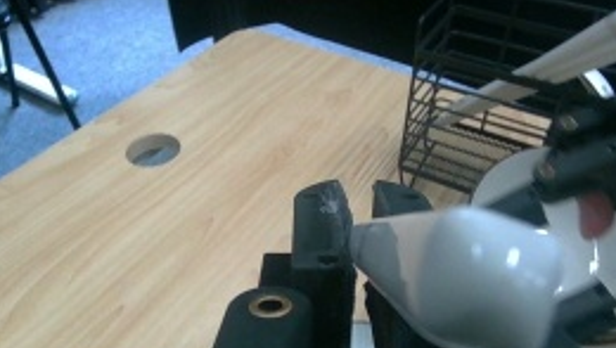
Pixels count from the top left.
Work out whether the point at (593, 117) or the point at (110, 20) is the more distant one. The point at (110, 20).
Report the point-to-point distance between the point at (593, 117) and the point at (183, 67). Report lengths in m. 0.480 metres.
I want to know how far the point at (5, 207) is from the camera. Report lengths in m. 0.419 metres.
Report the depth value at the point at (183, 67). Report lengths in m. 0.593 metres.
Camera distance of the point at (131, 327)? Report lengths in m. 0.333 metres.
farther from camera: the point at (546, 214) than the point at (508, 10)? No.
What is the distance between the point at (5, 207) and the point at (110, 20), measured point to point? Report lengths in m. 1.875 metres.
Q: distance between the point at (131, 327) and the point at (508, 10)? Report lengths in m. 1.179 metres.
